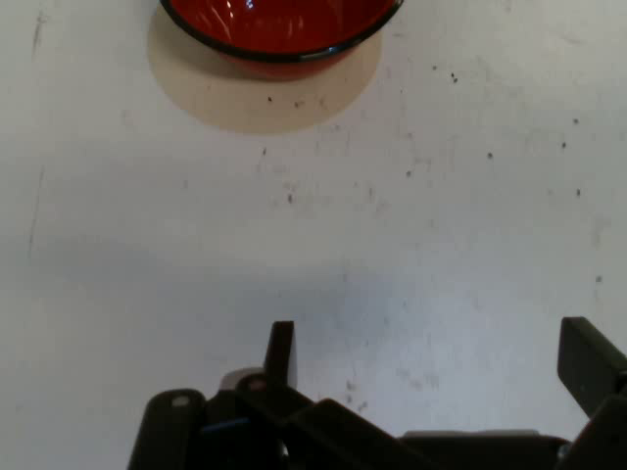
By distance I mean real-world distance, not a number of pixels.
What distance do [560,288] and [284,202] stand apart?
16.5 centimetres

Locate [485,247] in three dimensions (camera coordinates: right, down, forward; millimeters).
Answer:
(100, 7, 345)

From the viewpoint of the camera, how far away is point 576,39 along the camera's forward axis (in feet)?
1.322

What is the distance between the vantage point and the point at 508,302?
332 millimetres

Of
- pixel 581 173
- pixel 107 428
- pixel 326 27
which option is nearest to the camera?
pixel 107 428

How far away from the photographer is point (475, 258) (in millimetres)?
342

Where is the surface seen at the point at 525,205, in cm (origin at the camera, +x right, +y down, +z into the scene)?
(12.6, -1.8, 35.5)

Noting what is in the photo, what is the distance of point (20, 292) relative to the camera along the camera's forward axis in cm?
33.5

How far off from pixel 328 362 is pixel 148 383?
0.096 metres

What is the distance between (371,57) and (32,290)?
0.255 m

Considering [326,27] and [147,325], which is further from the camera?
[326,27]

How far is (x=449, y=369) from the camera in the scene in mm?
318

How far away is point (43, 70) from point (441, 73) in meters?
0.262

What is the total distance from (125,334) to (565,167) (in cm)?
27.7

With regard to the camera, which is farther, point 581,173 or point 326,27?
point 326,27

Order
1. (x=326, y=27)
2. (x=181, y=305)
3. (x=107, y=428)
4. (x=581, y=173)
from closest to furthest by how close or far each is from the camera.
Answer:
1. (x=107, y=428)
2. (x=181, y=305)
3. (x=581, y=173)
4. (x=326, y=27)

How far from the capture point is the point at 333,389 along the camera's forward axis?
314 millimetres

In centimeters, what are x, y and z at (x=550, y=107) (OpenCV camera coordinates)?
(15.1, -8.2, 38.2)

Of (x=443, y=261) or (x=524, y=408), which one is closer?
(x=524, y=408)

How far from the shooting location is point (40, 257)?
0.344 meters

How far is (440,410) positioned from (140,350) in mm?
162

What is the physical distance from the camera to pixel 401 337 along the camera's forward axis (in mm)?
324

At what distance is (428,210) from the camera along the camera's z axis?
1.162ft
